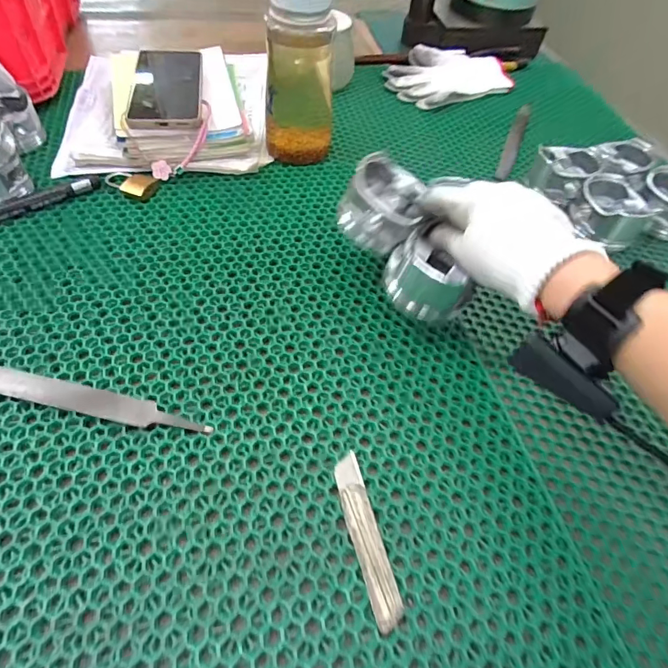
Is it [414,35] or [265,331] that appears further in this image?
[414,35]

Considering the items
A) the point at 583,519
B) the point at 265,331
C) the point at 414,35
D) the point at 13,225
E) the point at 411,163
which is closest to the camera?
the point at 583,519

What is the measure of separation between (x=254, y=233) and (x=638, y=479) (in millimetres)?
393

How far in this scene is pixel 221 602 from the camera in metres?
0.256

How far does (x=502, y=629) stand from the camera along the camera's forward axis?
0.259 metres

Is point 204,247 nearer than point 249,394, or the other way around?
point 249,394

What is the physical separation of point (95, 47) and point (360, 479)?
0.770 meters

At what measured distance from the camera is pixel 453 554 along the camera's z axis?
0.922 ft

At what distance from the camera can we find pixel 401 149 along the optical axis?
1.916ft

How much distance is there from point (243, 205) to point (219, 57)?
0.834 ft

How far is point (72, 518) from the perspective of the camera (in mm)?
278

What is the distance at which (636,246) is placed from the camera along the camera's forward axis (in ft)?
1.636

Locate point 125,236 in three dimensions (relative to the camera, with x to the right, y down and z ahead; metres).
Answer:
(-0.208, -0.098, 0.437)

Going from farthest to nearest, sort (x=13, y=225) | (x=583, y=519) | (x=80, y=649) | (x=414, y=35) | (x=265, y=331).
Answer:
1. (x=414, y=35)
2. (x=13, y=225)
3. (x=265, y=331)
4. (x=583, y=519)
5. (x=80, y=649)

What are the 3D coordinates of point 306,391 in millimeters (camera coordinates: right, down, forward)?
(-21, 45, 346)

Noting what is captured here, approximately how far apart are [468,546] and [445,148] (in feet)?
1.647

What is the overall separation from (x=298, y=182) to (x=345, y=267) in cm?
14.7

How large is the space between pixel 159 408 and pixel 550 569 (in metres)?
0.287

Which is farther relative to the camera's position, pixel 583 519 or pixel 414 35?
pixel 414 35

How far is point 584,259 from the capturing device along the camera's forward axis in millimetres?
272

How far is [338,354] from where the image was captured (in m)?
0.369

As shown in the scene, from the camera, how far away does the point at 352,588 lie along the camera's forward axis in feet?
0.868

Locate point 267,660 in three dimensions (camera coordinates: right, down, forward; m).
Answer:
(-0.037, 0.180, 0.242)
